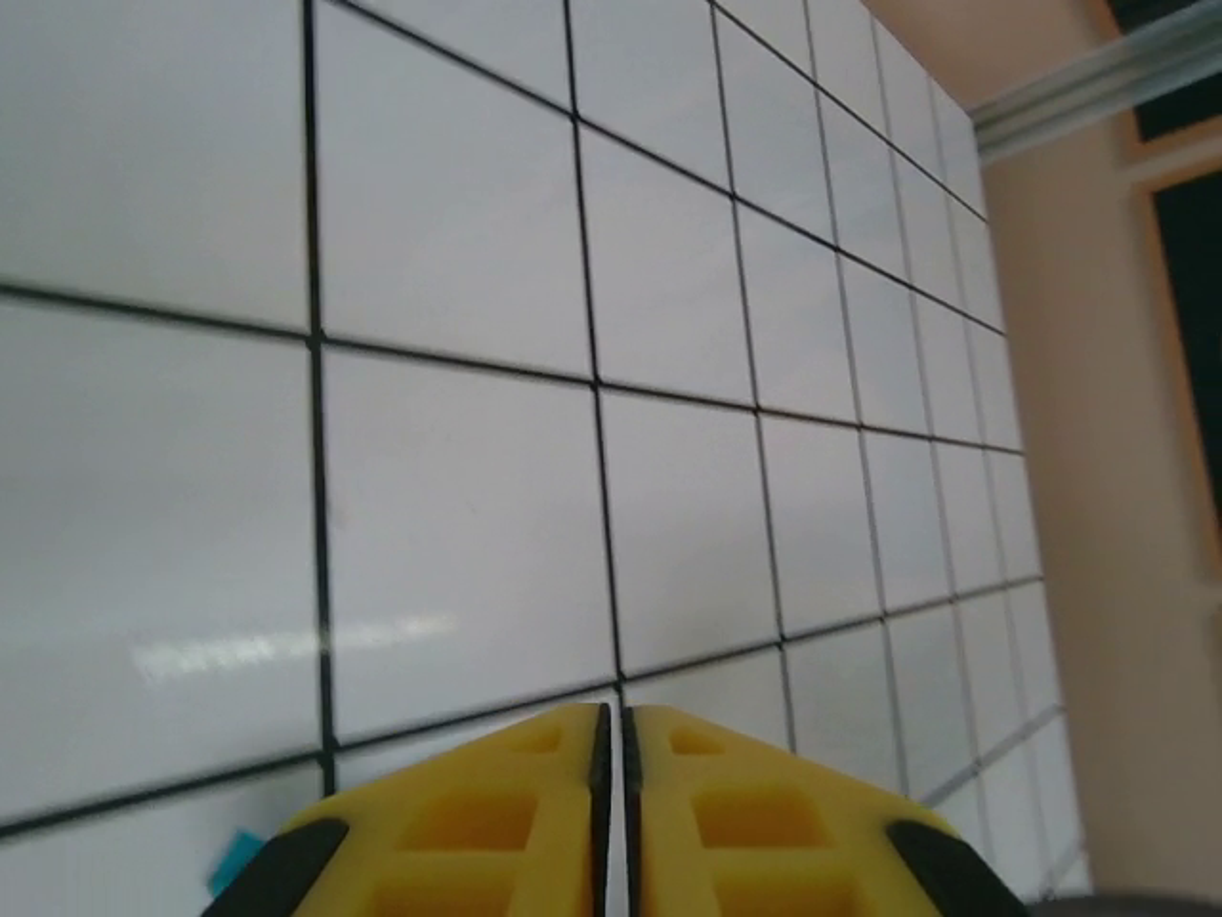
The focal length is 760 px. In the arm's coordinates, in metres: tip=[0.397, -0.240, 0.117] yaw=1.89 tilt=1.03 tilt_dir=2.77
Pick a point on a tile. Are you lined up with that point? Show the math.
Tile: pixel (159, 658)
Going straight down, the gripper lands at: (259, 702)
Gap right in the picture ≈ -0.022 m
Gap up in the picture ≈ 0.009 m
Picture right, in the arm's axes = (cos(yaw), sin(yaw)) = (cos(1.89), sin(1.89)) = (-0.314, 0.949)
Picture up, in the arm's axes = (-sin(yaw), cos(yaw)) = (-0.949, -0.314)
Move = gap right · picture right + gap up · picture up = -0.022 · (-0.314, 0.949) + 0.009 · (-0.949, -0.314) = (-0.002, -0.024) m
Goal = tip + move = (0.397, -0.240) + (-0.002, -0.024) = (0.395, -0.264) m
Distance to move = √((-0.002)² + (-0.024)²) = 0.024 m
Lined up (within 0.02 m)? 0.024 ≥ 0.02, so no
